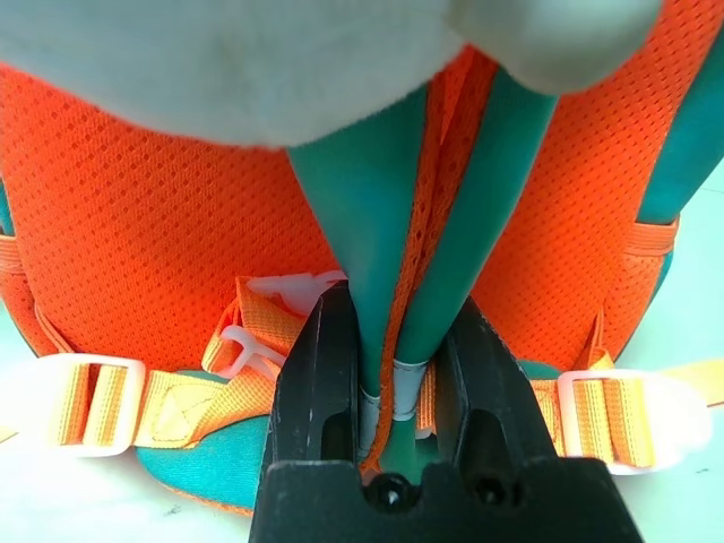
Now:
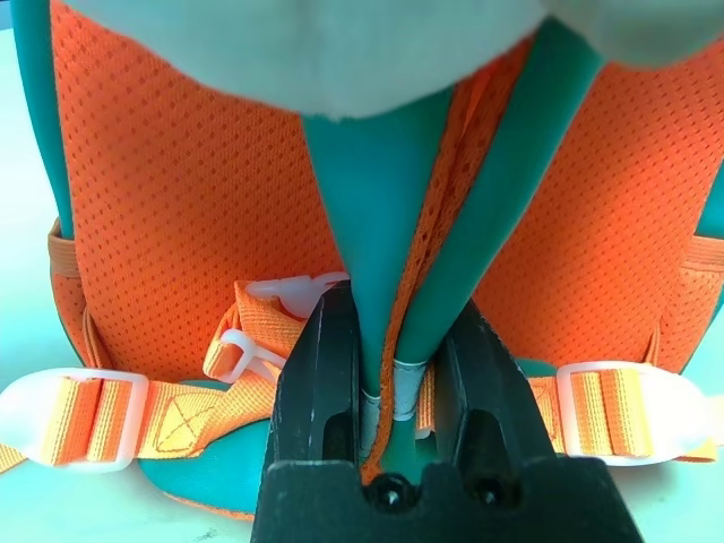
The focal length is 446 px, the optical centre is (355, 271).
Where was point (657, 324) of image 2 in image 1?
[601, 307]
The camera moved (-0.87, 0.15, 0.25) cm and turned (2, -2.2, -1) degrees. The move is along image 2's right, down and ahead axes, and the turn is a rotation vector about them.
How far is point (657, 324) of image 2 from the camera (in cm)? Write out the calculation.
Match in image 1: (601, 307)
Lens distortion: small
Corrected for the turn = (601, 307) rotated by (-2, 2.2, 1) degrees = (624, 328)
Shift in x = 624 - 657 = -33 px
Pixels from centre = 624 - 355 = 269 px
Depth = (focal length * move right - pixels from centre * move ahead) / shift = (446 * (-0.87) - 269 * 0.25) / (-33) = (-388.02 - 67.25) / (-33) = -455.27 / (-33) = 13.8 cm
